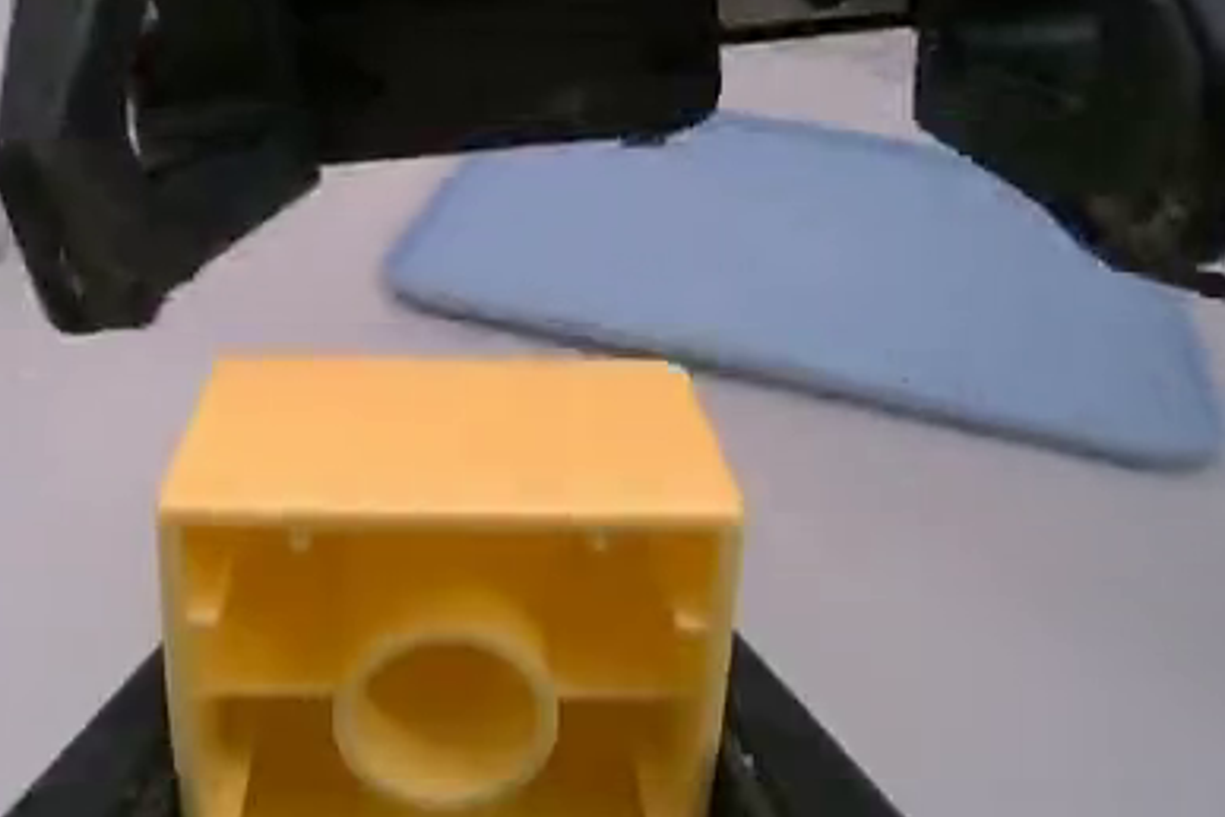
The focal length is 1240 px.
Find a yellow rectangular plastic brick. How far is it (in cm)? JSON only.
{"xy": [454, 577], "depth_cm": 7.1}
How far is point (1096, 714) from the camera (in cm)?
40.9
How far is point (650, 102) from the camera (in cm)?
15.4
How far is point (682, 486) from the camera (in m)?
0.069
